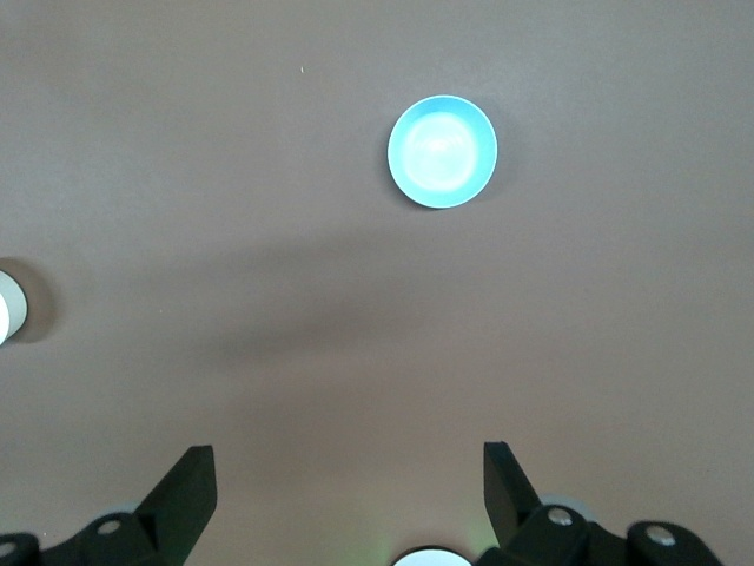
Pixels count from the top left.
### I'm curious how wide the light blue bowl seen at [443, 142] is.
4.9 inches

### Where along the depth axis is the light blue bowl seen at [443, 142], counting from the camera?
20.8 inches

